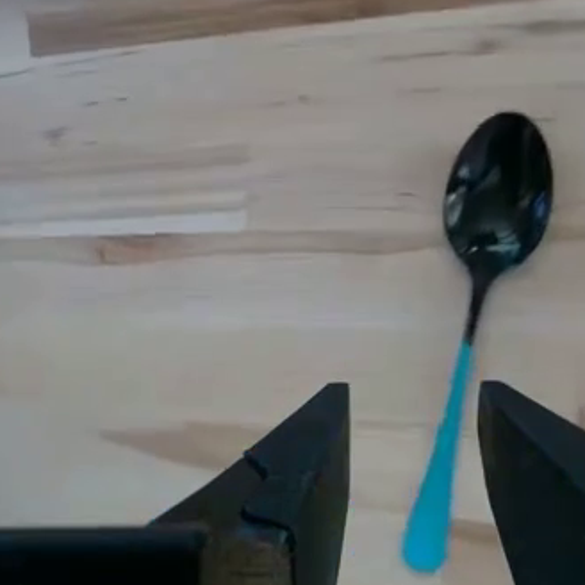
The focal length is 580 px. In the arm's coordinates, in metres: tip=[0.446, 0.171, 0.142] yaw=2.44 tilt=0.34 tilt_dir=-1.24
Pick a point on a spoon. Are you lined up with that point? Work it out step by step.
Spoon: at (500, 186)
Where the gripper would land: (492, 291)
Error right in the image ~ 0.003 m
Error up in the image ~ 0.043 m
Image right, in the arm's axes = (cos(yaw), sin(yaw)) = (cos(2.44), sin(2.44)) = (-0.764, 0.645)
Image up, in the arm's axes = (-sin(yaw), cos(yaw)) = (-0.645, -0.764)
Move = error right * image right + error up * image up = 0.003 * (-0.764, 0.645) + 0.043 * (-0.645, -0.764) = (-0.030, -0.031) m
Target = tip + move = (0.446, 0.171) + (-0.030, -0.031) = (0.416, 0.140) m
Distance to move = sqrt((-0.030)**2 + (-0.031)**2) = 0.043 m
Lined up (within 0.02 m)? 0.043 >= 0.02, so no
